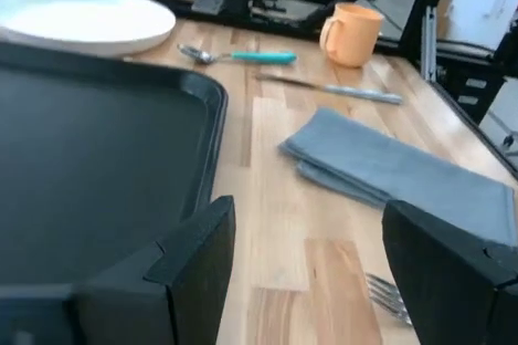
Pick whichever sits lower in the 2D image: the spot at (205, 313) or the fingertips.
the spot at (205, 313)
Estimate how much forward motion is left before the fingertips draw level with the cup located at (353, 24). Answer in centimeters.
37.5 cm
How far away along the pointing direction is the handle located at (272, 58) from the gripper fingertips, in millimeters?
340 mm
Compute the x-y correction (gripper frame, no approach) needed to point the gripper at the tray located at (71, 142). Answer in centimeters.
16.9 cm to the left, 3.3 cm down
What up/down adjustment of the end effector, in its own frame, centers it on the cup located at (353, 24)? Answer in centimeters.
4.9 cm up
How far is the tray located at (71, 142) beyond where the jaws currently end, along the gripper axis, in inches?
6.4 in
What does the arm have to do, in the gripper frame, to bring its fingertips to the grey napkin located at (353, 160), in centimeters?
5.5 cm to the right, 5.9 cm down, 19.0 cm forward
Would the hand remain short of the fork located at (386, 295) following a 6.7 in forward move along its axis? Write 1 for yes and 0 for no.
0
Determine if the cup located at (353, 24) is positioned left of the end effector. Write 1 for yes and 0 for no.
0
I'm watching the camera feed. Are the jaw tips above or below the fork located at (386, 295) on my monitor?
above
